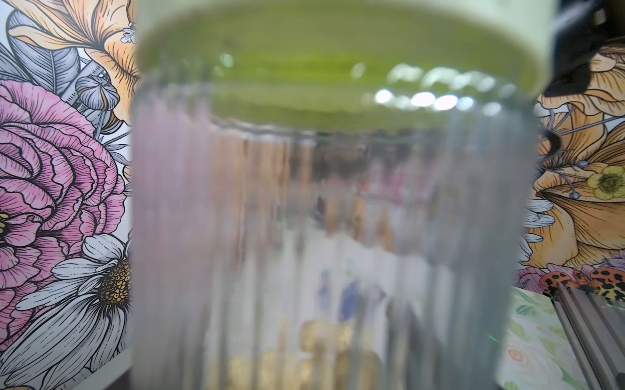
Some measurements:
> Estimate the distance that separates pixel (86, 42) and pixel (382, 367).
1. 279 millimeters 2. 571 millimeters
2.
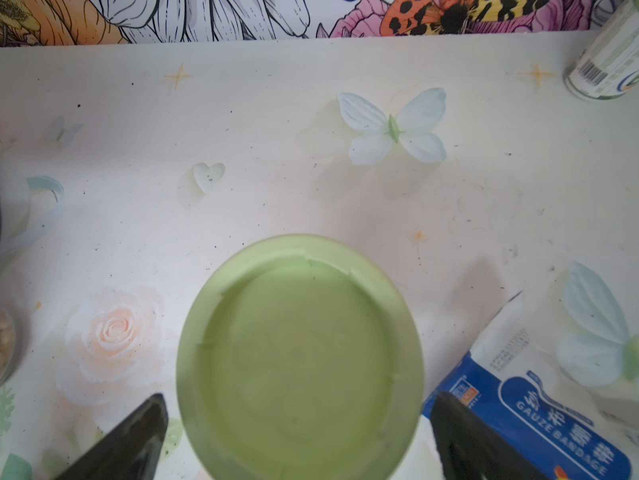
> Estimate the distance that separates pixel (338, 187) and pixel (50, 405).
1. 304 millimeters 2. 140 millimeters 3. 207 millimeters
1.
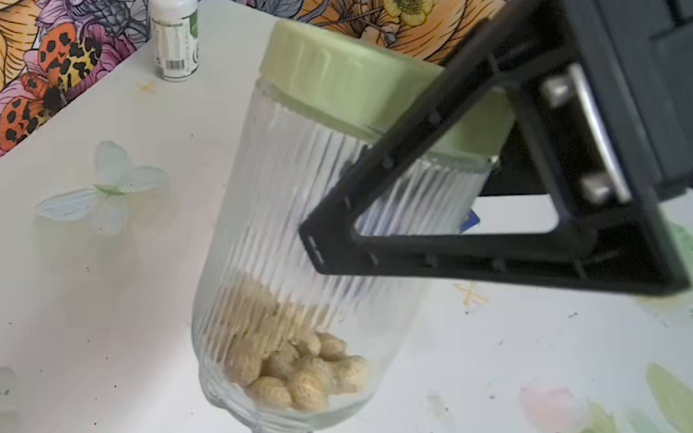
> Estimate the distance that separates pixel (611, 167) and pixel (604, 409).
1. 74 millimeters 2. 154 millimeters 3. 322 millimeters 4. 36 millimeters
3.
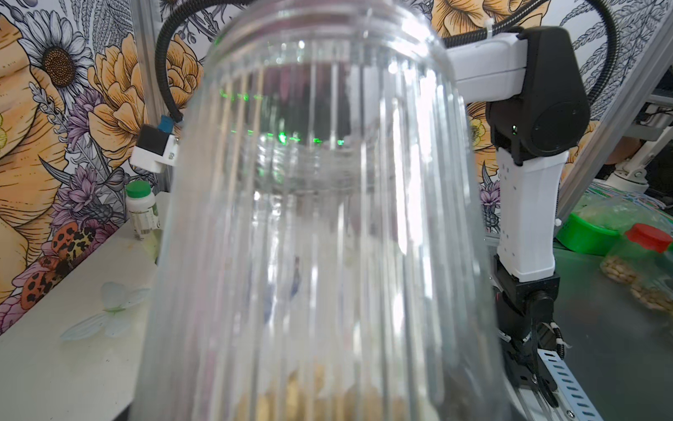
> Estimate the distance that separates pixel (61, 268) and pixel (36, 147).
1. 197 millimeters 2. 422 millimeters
1.
